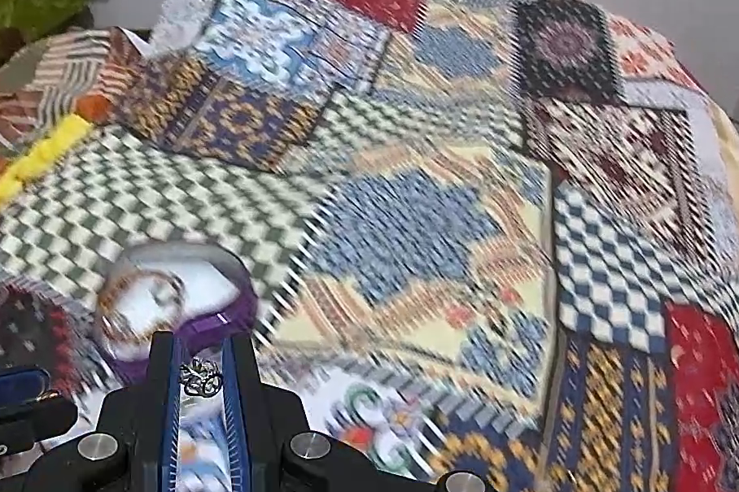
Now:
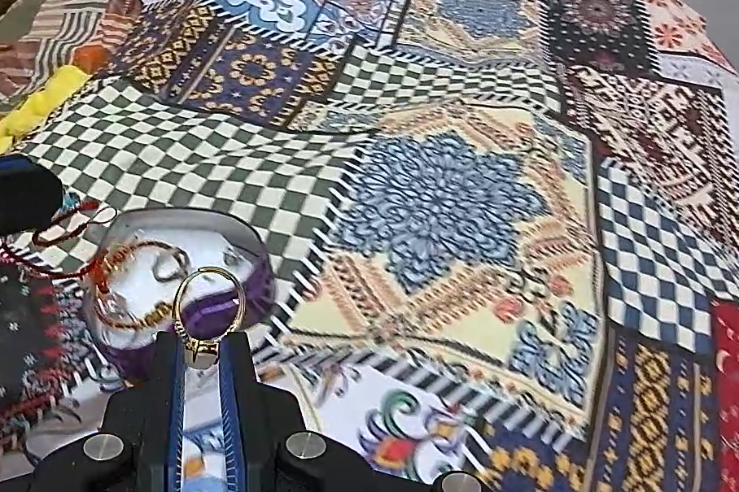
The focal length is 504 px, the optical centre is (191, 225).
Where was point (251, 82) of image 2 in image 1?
[239, 129]
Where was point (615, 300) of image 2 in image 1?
[567, 307]
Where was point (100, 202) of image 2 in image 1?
[104, 239]
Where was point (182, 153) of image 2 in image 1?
[177, 194]
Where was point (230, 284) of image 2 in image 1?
[219, 305]
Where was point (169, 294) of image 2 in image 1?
[167, 315]
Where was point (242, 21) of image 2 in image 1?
[231, 73]
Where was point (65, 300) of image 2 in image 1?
[75, 323]
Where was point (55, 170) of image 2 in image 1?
[64, 210]
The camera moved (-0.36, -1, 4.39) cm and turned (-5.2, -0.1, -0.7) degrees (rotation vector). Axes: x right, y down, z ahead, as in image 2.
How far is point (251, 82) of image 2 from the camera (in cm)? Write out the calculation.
Same point in image 1: (239, 129)
Lens distortion: small
Without the rotation = (239, 129) rotated by (5.2, 0.1, 0.7) degrees = (242, 81)
Shift in x = 242 - 251 = -9 px, too small to triangulate
Depth ≈ 44.2 cm
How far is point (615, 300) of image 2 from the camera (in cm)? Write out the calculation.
Same point in image 1: (567, 307)
Lens distortion: too large to triangulate
Depth ≈ 19.9 cm
